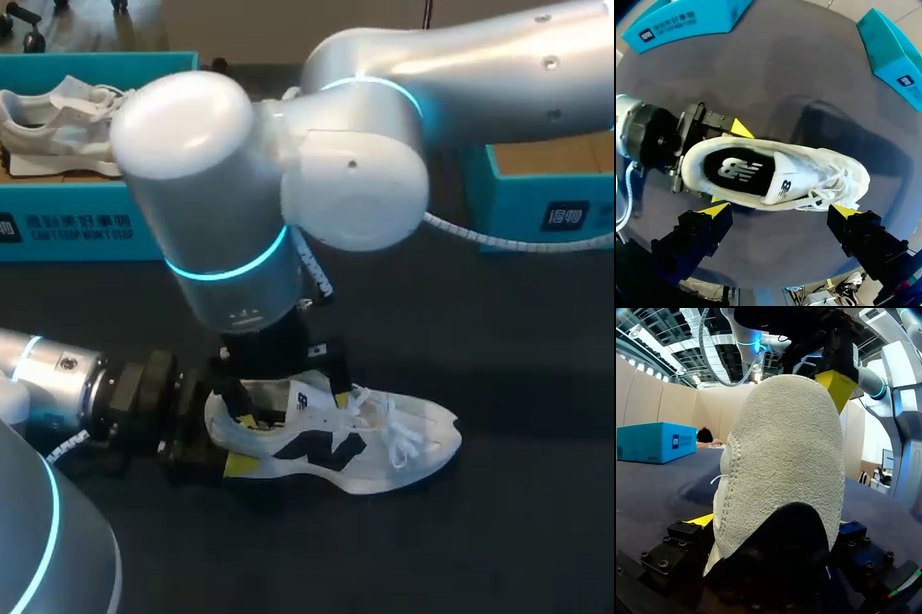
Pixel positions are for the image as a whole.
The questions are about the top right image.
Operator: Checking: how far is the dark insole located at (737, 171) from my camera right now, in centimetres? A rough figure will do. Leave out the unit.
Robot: 18
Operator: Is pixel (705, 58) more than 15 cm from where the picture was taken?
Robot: Yes.
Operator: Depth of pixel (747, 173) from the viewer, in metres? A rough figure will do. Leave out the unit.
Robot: 0.18
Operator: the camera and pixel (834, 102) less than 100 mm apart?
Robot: No.
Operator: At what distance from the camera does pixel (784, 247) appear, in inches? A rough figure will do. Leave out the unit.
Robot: 9
